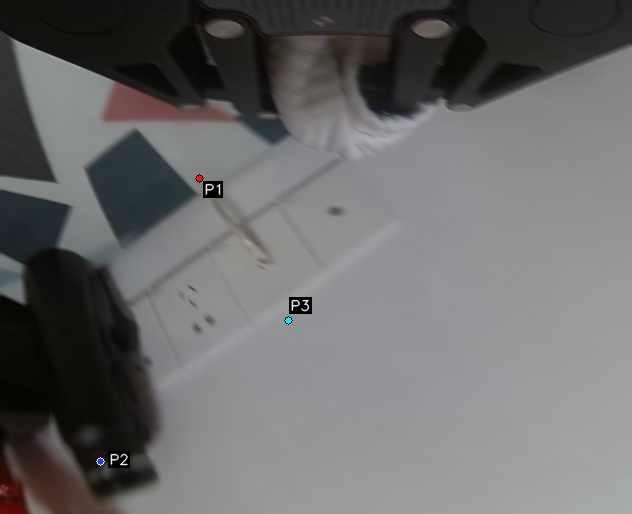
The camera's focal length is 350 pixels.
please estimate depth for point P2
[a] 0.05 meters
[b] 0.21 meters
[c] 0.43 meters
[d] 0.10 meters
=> b
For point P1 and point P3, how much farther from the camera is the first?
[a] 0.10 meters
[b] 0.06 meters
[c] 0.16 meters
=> b
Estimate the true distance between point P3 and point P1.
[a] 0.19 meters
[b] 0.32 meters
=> a
